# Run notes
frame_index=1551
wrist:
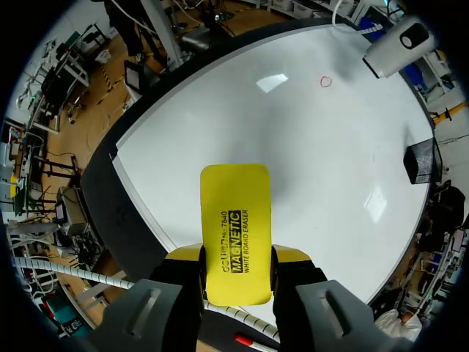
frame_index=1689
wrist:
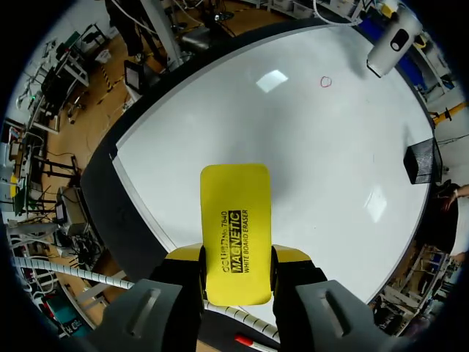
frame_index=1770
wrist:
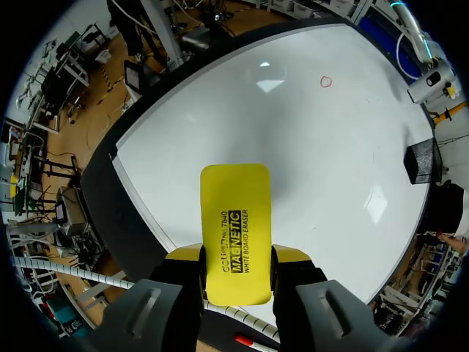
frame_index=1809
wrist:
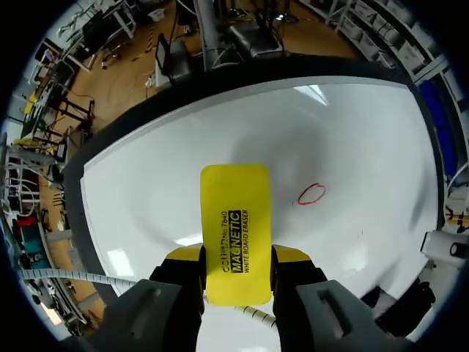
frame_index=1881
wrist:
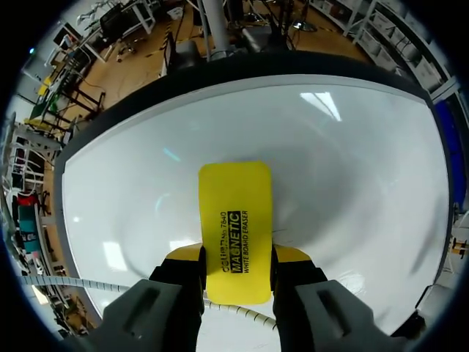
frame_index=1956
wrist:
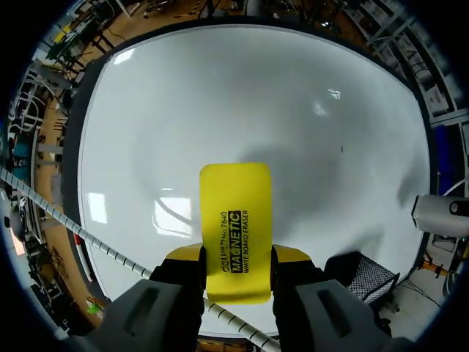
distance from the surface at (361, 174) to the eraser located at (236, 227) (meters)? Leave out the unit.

0.206

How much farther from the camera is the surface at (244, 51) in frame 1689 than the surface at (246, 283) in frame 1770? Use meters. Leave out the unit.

0.136

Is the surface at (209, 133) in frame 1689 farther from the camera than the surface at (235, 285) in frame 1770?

yes

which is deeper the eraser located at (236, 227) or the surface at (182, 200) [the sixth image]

surface at (182, 200)

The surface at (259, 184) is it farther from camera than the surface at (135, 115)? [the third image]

no

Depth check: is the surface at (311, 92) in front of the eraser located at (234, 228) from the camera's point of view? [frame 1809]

no

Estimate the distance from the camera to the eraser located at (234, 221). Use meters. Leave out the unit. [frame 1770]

0.090

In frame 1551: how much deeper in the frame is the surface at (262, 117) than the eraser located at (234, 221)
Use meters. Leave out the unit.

0.112

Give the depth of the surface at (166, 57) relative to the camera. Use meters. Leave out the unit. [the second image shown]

1.019

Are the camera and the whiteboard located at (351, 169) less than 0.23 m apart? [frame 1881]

yes

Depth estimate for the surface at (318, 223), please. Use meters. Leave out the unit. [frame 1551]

0.187

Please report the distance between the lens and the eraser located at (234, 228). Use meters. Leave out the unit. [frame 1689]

0.091

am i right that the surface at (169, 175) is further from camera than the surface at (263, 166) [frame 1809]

yes

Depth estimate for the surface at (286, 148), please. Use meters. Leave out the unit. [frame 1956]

0.176

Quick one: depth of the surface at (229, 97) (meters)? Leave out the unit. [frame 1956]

0.176

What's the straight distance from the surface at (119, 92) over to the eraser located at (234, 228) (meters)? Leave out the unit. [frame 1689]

1.776

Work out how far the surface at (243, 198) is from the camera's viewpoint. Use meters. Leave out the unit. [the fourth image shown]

0.092

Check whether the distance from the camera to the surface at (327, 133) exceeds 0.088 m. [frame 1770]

yes

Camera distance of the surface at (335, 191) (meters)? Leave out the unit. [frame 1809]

0.169

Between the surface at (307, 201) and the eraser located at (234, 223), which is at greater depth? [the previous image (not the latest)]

surface at (307, 201)

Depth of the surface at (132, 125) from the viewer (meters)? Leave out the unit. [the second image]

0.208

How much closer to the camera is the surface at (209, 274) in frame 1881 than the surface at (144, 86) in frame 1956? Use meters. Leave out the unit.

0.090

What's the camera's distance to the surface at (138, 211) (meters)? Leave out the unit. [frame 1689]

0.195

